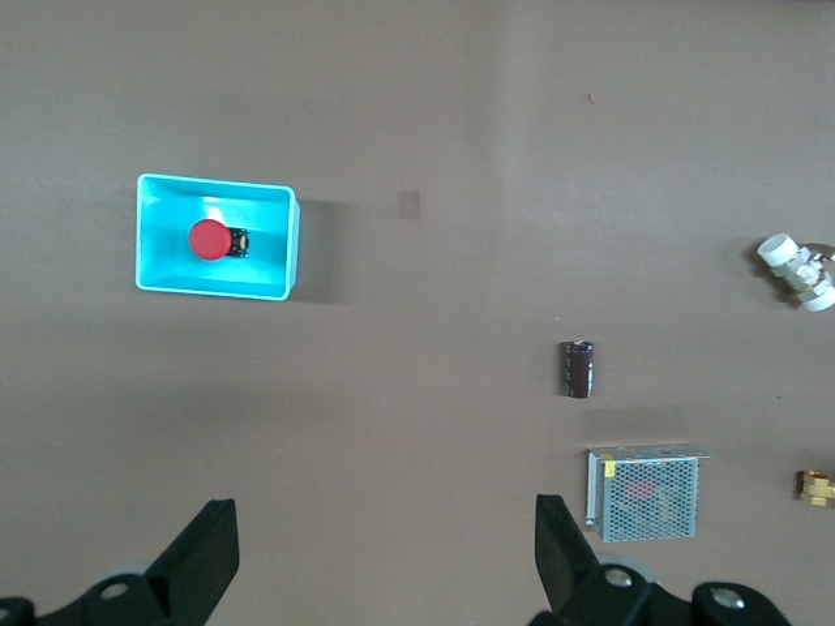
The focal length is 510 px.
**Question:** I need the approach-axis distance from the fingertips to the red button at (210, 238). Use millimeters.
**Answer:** Around 317mm

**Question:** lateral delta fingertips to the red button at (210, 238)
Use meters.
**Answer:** 0.187m left

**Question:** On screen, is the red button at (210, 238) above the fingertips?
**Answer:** Yes

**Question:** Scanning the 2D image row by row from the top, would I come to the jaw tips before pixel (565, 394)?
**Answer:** No

